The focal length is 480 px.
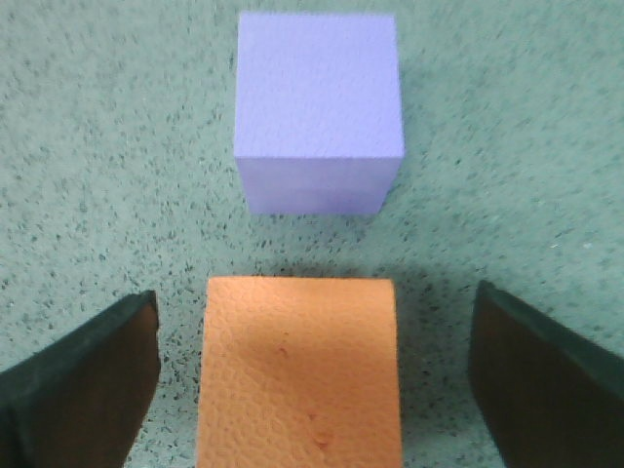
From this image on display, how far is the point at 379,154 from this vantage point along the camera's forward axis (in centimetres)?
16.9

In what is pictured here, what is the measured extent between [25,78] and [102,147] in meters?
0.059

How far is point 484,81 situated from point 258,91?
0.135 m

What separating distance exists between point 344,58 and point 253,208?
0.077 meters

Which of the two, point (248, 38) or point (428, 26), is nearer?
point (248, 38)

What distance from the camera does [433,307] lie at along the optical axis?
211mm

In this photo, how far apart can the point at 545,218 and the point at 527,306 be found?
0.148 metres

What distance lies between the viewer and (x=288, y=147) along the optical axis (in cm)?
16.9

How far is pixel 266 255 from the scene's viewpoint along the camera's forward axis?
0.218 metres

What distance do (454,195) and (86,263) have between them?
17.2 centimetres

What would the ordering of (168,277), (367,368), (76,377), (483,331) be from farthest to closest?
(168,277)
(367,368)
(483,331)
(76,377)

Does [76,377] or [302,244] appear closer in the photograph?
[76,377]

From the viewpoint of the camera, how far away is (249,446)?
0.447 feet

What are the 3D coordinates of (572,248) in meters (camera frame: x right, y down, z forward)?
(0.120, 0.016, 0.222)

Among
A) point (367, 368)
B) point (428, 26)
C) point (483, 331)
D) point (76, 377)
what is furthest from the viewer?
point (428, 26)

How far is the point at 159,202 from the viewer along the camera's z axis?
0.739ft

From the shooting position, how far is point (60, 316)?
207 millimetres

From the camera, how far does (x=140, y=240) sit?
0.718 feet

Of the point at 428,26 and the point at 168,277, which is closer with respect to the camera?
the point at 168,277

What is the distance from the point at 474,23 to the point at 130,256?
0.215 m

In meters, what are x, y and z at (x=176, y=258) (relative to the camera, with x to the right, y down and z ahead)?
(-0.061, 0.021, 0.216)

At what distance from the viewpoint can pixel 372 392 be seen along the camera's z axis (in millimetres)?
141

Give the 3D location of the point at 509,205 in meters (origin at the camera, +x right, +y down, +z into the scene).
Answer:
(0.093, -0.003, 0.228)
